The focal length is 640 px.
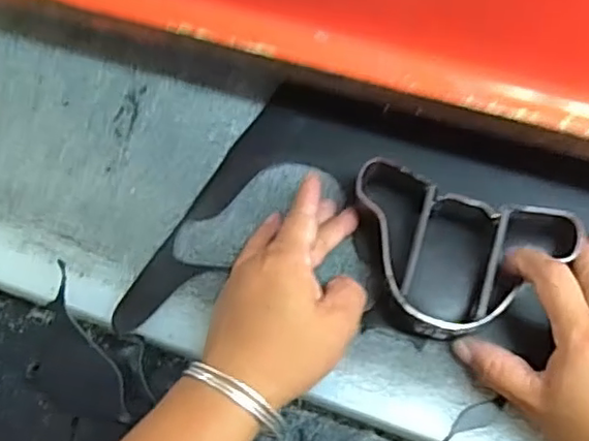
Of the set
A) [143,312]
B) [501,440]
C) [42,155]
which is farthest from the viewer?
[42,155]

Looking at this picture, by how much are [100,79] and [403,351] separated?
0.999 feet

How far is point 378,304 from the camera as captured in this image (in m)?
0.414

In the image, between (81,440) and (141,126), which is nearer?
(81,440)

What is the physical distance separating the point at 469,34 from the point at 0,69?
351 mm

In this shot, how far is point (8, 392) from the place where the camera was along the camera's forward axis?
0.427 m

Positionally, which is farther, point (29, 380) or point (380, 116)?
point (380, 116)

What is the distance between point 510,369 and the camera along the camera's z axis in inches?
14.39

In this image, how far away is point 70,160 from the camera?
46.1cm

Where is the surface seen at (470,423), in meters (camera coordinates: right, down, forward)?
(0.105, 0.121, 0.381)

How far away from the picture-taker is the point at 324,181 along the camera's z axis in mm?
449

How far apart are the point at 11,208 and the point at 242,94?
183mm

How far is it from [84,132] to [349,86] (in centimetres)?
19.9

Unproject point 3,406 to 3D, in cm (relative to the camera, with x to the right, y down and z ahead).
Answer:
(-19.1, 12.2, 42.2)

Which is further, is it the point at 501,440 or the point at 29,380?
the point at 29,380

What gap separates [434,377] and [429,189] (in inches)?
4.62

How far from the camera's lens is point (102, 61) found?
500 mm

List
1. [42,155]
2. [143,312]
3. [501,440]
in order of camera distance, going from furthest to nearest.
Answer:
[42,155] → [143,312] → [501,440]

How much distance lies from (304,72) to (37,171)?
20.2 cm

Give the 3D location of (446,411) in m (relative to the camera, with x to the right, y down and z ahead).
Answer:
(0.092, 0.115, 0.384)

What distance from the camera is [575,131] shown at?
0.385m

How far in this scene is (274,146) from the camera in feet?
1.550

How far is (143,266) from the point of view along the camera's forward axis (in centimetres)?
43.0
